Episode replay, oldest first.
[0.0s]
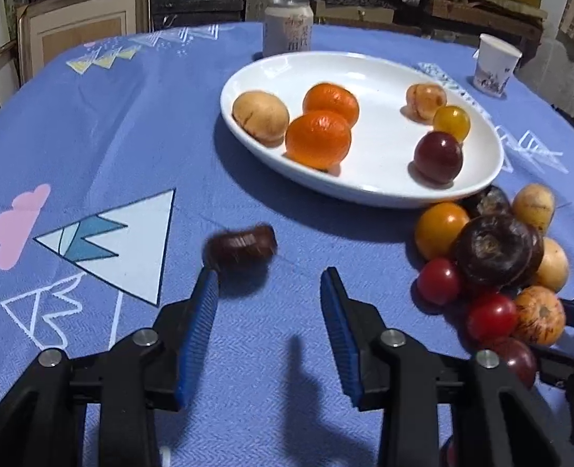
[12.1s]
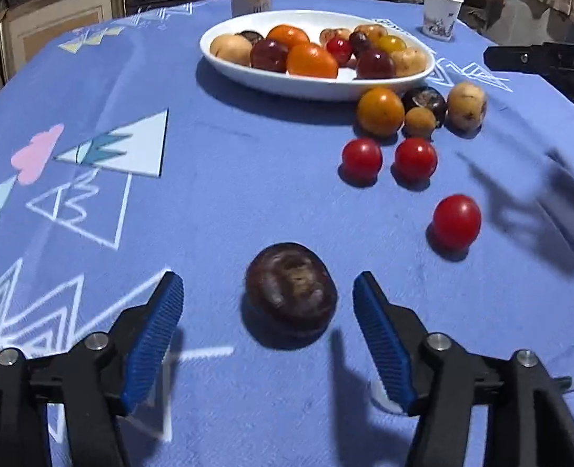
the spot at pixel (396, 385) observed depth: 76 millimeters
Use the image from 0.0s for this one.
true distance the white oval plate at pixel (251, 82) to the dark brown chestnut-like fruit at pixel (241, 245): 205 millimeters
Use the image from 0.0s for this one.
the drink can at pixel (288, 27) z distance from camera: 334 millimeters
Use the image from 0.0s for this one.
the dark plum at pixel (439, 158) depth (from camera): 212 millimeters
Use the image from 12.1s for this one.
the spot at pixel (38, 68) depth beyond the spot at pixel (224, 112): 90 millimeters
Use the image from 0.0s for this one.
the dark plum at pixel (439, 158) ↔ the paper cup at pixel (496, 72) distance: 314 millimeters
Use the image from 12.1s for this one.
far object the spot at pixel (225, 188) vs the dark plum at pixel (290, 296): The spot at pixel (225, 188)
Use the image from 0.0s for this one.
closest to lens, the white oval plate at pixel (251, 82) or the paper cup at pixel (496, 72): The white oval plate
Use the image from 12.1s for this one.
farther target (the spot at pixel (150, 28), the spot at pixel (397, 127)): The spot at pixel (150, 28)
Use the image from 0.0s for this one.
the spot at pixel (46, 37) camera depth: 875 millimeters
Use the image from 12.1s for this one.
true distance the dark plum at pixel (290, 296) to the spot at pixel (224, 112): 190 millimeters
